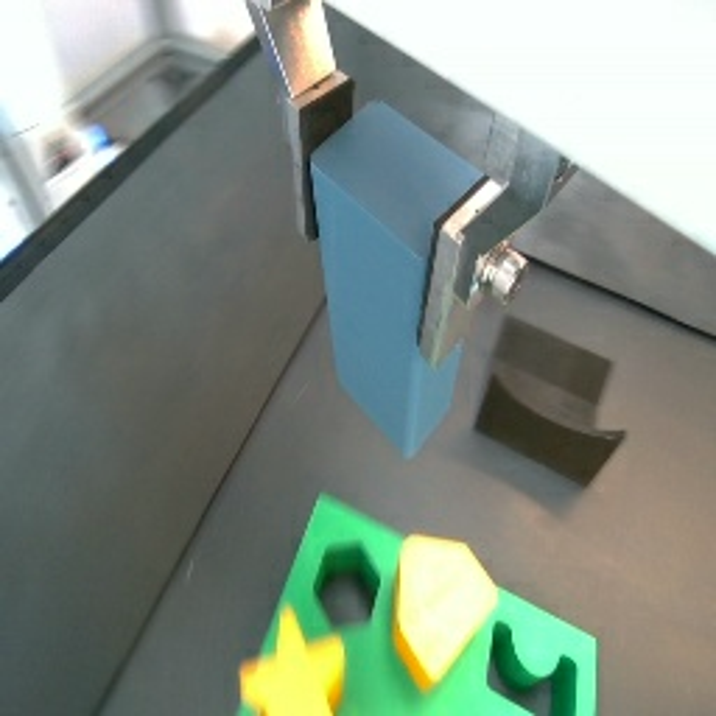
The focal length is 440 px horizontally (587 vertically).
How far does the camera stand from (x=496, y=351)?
1.650 ft

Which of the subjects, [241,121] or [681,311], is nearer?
[241,121]

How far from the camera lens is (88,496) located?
1.125ft

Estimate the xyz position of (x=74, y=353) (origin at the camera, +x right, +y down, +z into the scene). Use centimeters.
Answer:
(-21.8, -0.4, 34.4)

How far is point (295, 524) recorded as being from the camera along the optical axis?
0.41 m

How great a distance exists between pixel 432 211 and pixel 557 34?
0.07 m

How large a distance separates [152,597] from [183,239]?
0.24 meters

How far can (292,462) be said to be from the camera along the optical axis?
17.50 inches

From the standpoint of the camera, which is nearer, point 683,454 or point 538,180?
point 538,180

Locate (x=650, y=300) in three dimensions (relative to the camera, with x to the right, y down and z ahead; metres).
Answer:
(0.380, -0.057, 0.547)

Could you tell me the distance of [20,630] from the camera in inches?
12.09

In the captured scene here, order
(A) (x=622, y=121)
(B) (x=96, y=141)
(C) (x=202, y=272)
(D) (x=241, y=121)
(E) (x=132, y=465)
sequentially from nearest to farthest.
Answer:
(A) (x=622, y=121) → (E) (x=132, y=465) → (C) (x=202, y=272) → (D) (x=241, y=121) → (B) (x=96, y=141)

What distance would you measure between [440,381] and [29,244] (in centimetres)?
34.9

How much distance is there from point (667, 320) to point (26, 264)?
684 millimetres

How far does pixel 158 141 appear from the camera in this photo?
1.359 ft

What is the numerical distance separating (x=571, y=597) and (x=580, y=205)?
1.196 feet

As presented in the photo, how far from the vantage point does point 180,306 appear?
1.348ft

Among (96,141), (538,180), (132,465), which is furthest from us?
(96,141)

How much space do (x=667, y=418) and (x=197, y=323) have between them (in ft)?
1.66

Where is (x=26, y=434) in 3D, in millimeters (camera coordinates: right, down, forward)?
(-238, 41, 319)

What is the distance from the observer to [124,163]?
396 millimetres

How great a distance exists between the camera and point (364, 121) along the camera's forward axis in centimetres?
14.9
